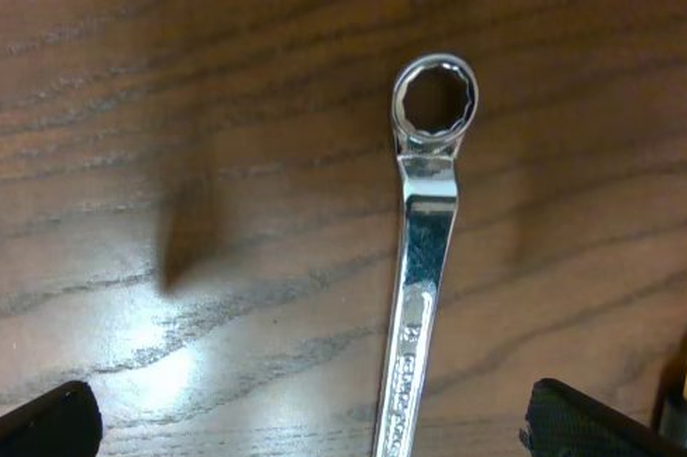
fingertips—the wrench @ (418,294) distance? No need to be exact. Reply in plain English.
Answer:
The separation between the fingertips and the wrench @ (418,294) measures 0.04 m.
